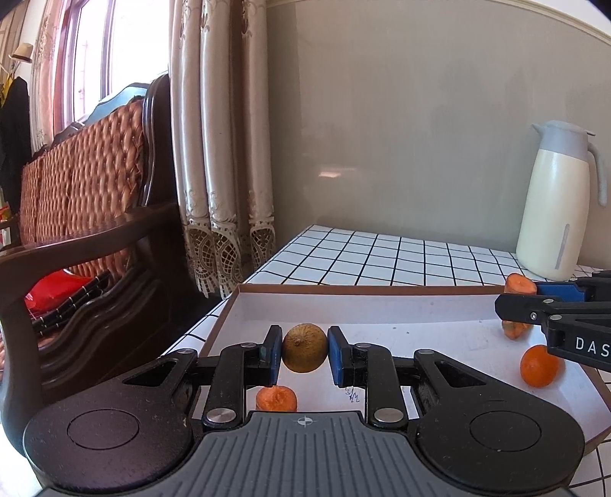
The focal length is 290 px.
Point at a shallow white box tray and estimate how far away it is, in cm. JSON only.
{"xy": [455, 321], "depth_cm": 28.6}
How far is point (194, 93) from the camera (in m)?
0.45
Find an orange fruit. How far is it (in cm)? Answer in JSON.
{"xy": [278, 399], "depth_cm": 17.8}
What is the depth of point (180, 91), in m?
0.46
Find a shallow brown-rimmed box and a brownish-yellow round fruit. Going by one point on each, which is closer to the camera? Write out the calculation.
Shallow brown-rimmed box: at (259, 292), depth ≈ 28.9 cm
Brownish-yellow round fruit: at (304, 344), depth ≈ 13.0 cm
Depths: 13.0 < 28.9
Closer: brownish-yellow round fruit
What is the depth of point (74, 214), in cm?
71.1
